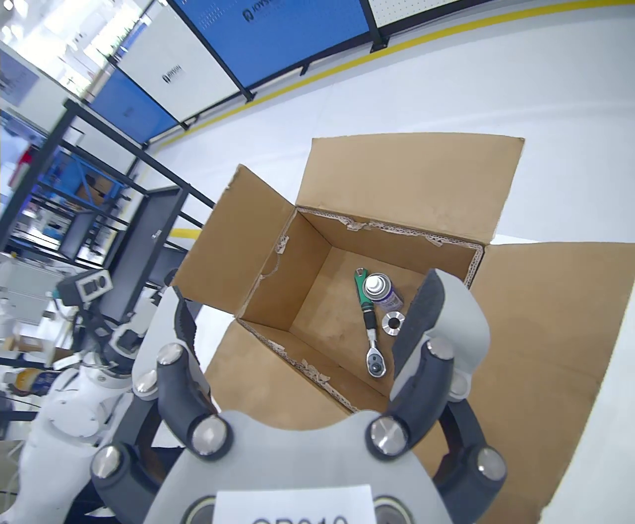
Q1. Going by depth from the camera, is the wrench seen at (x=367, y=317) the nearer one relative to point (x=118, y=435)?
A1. Nope

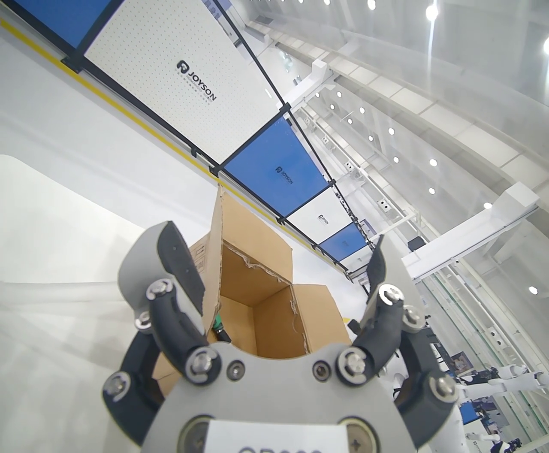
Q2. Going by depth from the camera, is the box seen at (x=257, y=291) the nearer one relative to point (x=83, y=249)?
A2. Nope

